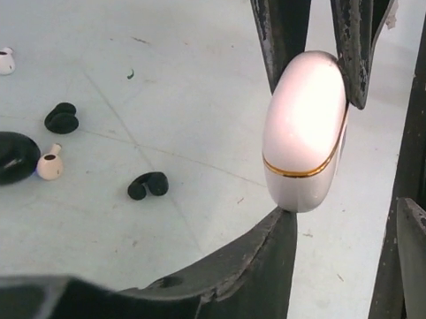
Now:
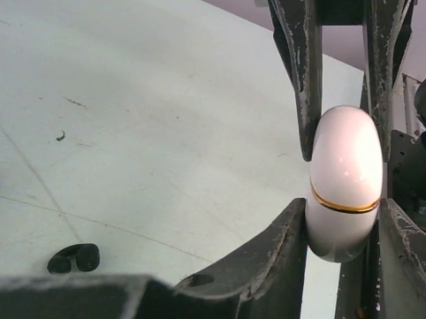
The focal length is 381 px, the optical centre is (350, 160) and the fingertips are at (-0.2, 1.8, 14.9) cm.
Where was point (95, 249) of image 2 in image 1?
[163, 177]
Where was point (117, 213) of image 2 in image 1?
[181, 143]
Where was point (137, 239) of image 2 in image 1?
[199, 166]
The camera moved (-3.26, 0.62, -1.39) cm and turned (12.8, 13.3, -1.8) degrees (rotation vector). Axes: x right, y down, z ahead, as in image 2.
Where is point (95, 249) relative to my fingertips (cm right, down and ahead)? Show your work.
Same point in image 1: (163, 177)
Lens distortion: small
With the camera's turn undone = (163, 177) rotated by (-12.8, -13.3, 1.8) degrees = (24, 267)
Disparity in x = 24 - 95 = -71 px
Pixels from centre = 24 - 350 = -326 px
Depth = (focal length * move right - pixels from centre * move ahead) / disparity = (381 * (-3.26) - (-326) * (-1.39)) / (-71) = (-1242.06 - 453.14) / (-71) = -1695.2 / (-71) = 23.9 cm
Right of the camera ≈ -16.2 cm
Down from the camera ≈ 5.6 cm
Offset = (right, down, depth) - fingertips = (-16.2, 5.6, 23.9) - (-0.2, 1.8, 14.9) = (-16.0, 3.8, 9.0) cm
Between the fingers? no
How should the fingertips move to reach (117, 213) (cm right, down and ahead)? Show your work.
Same point in image 1: (181, 143)
Lens distortion: small
With the camera's turn undone = (181, 143) rotated by (-12.8, -13.3, 1.8) degrees = (56, 225)
Disparity in x = 56 - 117 = -61 px
Pixels from centre = 56 - 350 = -294 px
Depth = (focal length * move right - pixels from centre * move ahead) / disparity = (381 * (-3.26) - (-294) * (-1.39)) / (-61) = (-1242.06 - 408.66) / (-61) = -1650.72 / (-61) = 27.1 cm
Right of the camera ≈ -16.8 cm
Down from the camera ≈ 3.8 cm
Offset = (right, down, depth) - fingertips = (-16.8, 3.8, 27.1) - (-0.2, 1.8, 14.9) = (-16.6, 2.0, 12.2) cm
Between the fingers? no
